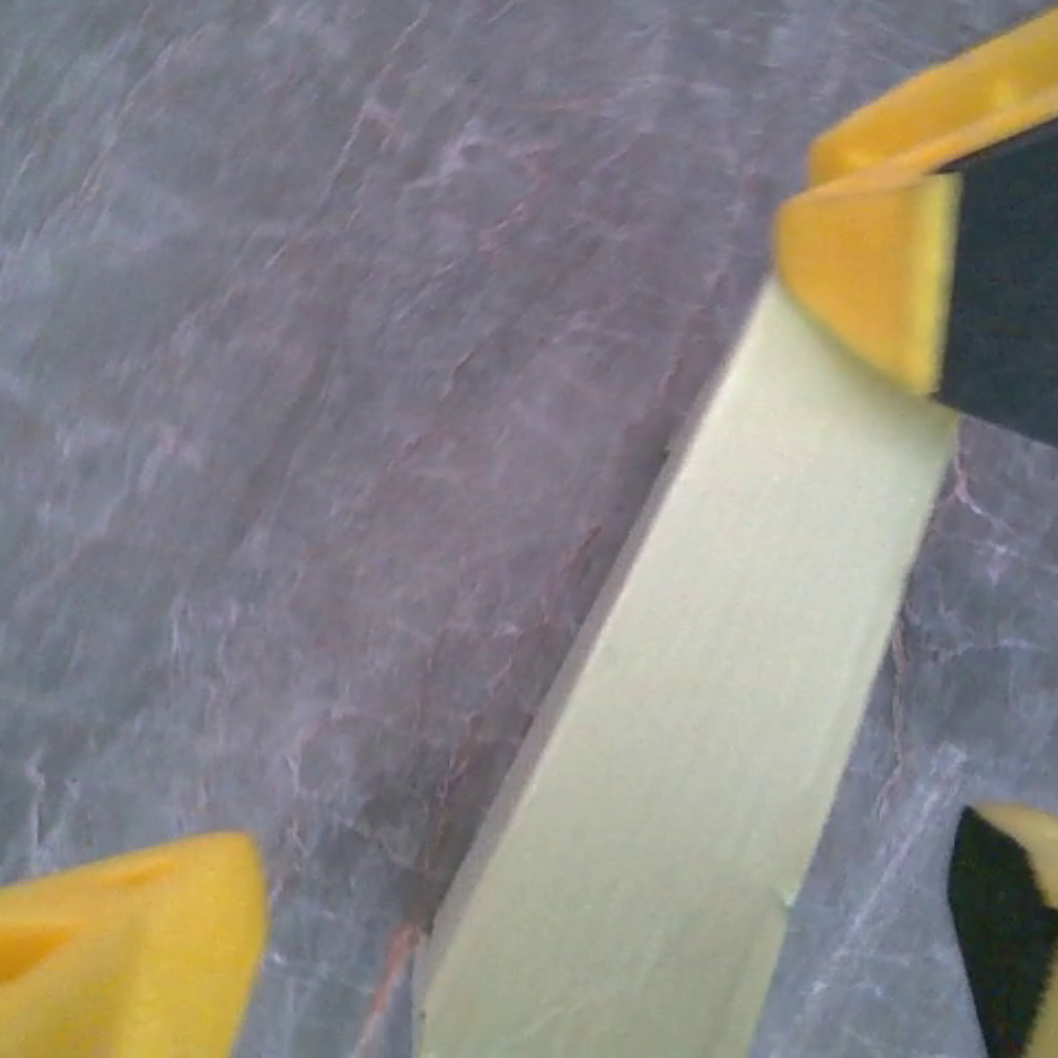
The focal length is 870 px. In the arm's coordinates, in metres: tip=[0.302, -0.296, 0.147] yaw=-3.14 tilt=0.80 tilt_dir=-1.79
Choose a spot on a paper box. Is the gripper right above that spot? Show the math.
Paper box: pixel (713, 728)
Where the gripper would land: (554, 844)
Offset right in the image ≈ 0.024 m
Offset up in the image ≈ 0.016 m
Image right, in the arm's axes = (cos(yaw), sin(yaw)) = (cos(-3.14), sin(-3.14)) = (-1.000, -0.002)
Image up, in the arm's axes = (-sin(yaw), cos(yaw)) = (0.002, -1.000)
Move = offset right * image right + offset up * image up = 0.024 * (-1.000, -0.002) + 0.016 * (0.002, -1.000) = (-0.024, -0.016) m
Target = tip + move = (0.302, -0.296) + (-0.024, -0.016) = (0.278, -0.312) m
Distance to move = sqrt((-0.024)^2 + (-0.016)^2) = 0.029 m
Lined up (within 0.02 m)? 0.029 >= 0.02, so no
